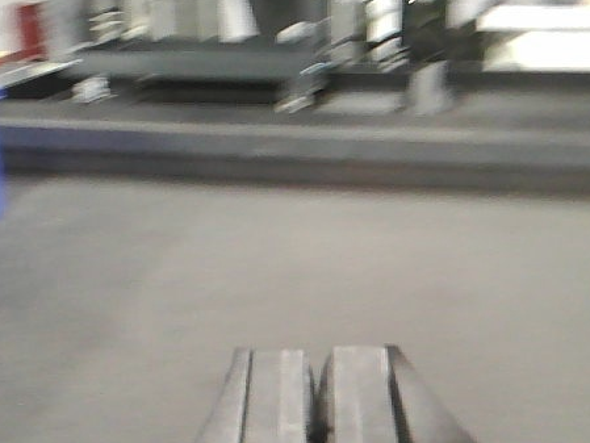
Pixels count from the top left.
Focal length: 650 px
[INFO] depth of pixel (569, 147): 868 mm.
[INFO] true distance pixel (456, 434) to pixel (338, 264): 643 mm.
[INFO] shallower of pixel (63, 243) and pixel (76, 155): Pixel (63, 243).
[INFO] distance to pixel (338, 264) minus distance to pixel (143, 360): 147 mm.
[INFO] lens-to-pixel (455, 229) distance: 804 mm.
